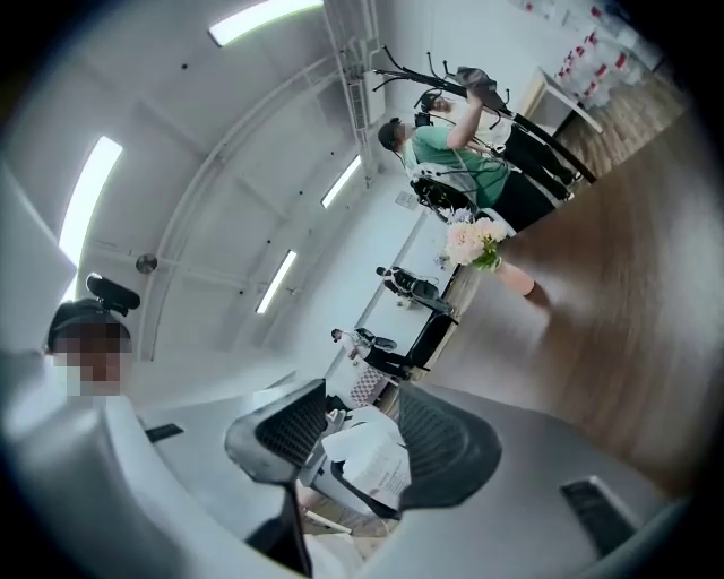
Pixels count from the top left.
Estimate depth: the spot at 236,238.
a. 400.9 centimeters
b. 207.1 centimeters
b. 207.1 centimeters
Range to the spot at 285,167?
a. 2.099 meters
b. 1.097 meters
a. 2.099 meters
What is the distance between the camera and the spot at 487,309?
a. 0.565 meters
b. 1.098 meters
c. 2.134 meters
a. 0.565 meters
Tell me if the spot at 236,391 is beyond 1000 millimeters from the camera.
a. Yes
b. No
a. Yes
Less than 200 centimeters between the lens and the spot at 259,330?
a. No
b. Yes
a. No
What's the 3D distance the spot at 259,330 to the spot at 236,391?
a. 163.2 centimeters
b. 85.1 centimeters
a. 163.2 centimeters
